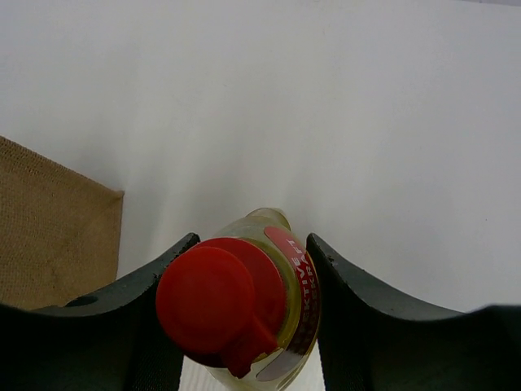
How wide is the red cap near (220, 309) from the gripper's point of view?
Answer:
3.2 centimeters.
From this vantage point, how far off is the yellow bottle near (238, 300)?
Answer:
7.3 centimeters.
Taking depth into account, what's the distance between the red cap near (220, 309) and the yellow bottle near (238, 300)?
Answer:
0.5 centimeters.
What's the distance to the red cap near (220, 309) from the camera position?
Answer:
7.3 centimeters.
